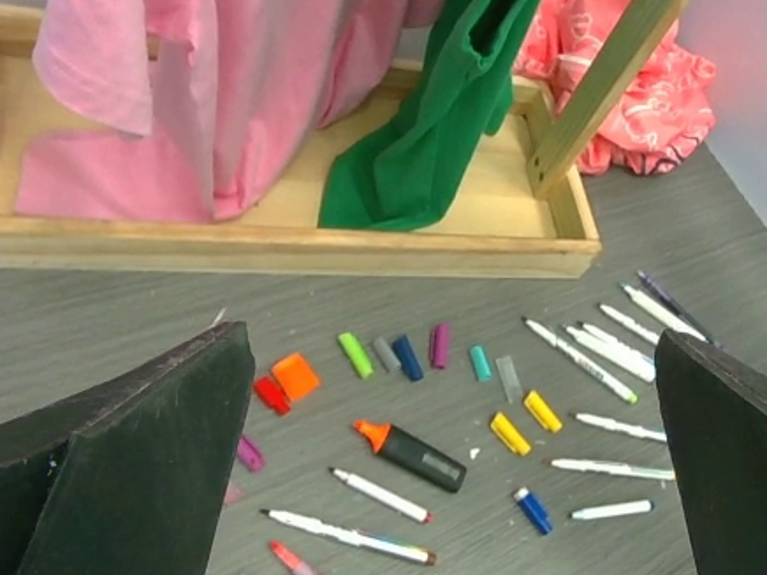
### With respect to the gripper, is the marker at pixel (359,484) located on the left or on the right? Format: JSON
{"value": "left"}

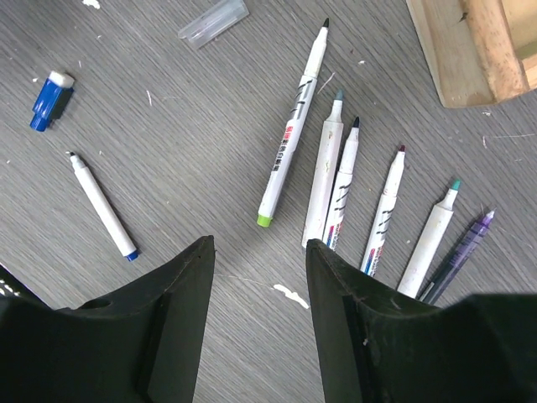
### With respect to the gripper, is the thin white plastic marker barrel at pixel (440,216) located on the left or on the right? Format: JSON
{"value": "right"}

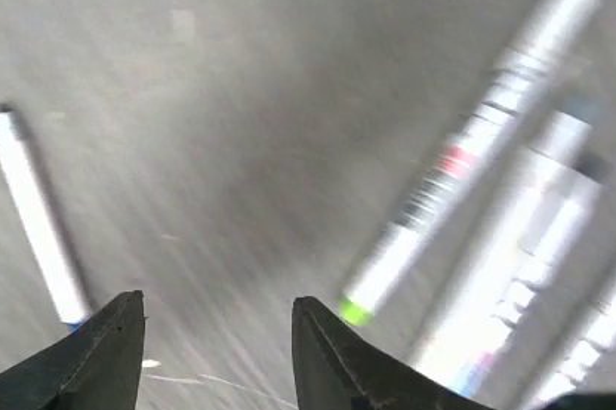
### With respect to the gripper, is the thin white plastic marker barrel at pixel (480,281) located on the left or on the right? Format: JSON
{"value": "right"}

